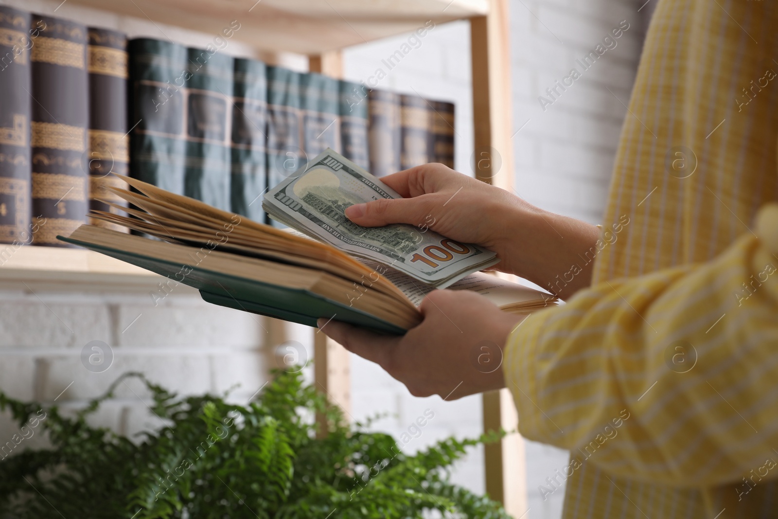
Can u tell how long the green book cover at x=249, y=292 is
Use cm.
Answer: Probably 19.2 centimeters.
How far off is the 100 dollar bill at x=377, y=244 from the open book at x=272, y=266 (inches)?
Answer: approx 4.8 inches
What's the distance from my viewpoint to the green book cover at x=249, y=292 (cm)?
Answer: Close to 49.1 centimeters.
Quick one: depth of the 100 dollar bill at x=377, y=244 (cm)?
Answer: Close to 56.7 centimeters.
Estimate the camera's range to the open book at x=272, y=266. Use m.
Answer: Approximately 0.459 meters.
